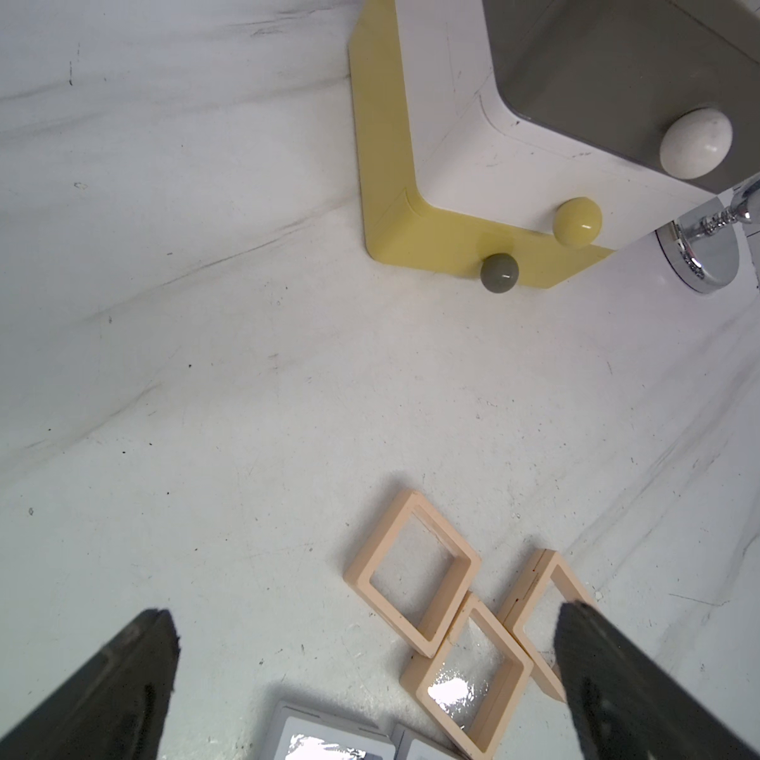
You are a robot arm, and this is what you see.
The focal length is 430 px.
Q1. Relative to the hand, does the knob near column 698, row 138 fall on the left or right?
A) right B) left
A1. A

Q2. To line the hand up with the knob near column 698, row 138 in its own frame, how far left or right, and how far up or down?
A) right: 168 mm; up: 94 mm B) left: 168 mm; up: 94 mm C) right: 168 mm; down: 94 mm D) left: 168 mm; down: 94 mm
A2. A

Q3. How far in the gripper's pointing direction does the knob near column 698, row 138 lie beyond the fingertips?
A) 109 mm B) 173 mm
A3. B

